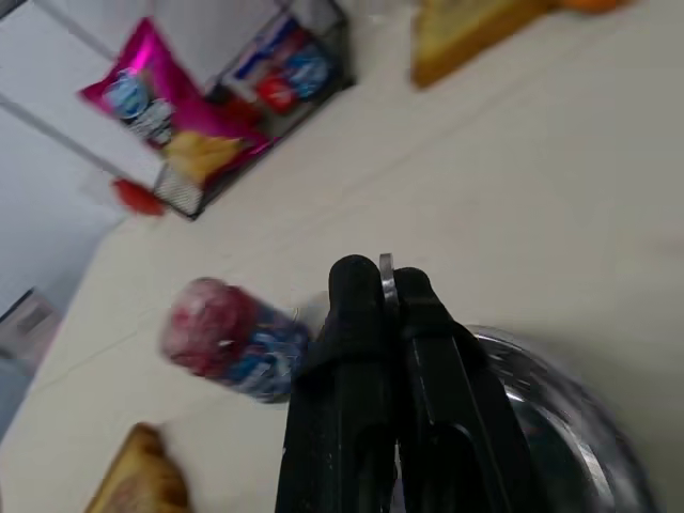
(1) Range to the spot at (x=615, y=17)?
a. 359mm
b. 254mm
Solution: b
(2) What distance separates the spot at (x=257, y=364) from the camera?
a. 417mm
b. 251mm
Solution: b
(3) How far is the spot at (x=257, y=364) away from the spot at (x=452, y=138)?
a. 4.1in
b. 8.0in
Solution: b
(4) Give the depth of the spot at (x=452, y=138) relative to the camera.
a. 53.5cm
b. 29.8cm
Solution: b
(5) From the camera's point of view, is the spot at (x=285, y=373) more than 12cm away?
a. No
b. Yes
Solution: b
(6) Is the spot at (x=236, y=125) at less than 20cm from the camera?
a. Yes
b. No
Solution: b
